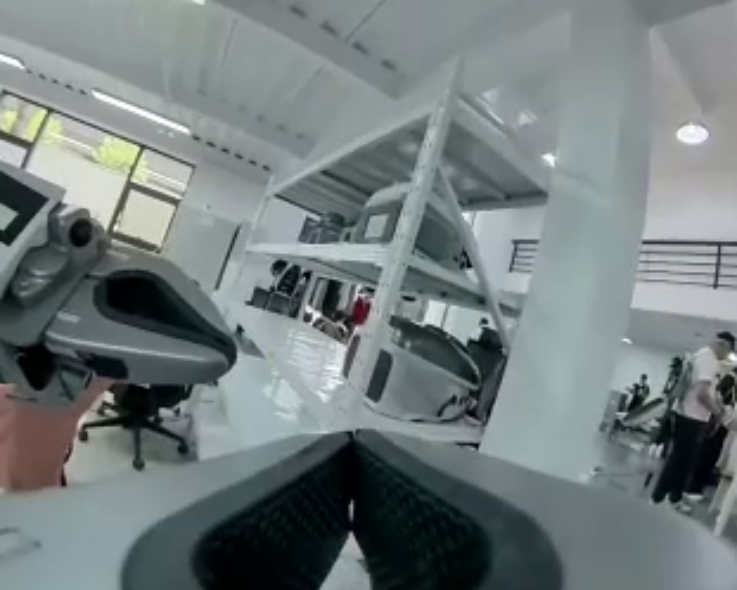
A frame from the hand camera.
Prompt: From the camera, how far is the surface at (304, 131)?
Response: Roughly 372.0 centimetres.

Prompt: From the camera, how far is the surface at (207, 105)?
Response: Roughly 338.7 centimetres.

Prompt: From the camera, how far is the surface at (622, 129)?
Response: Roughly 86.4 centimetres.

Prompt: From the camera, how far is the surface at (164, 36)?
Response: Roughly 236.2 centimetres.

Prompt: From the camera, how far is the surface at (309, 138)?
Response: Roughly 387.8 centimetres.

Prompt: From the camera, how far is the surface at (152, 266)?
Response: Roughly 21.2 centimetres.

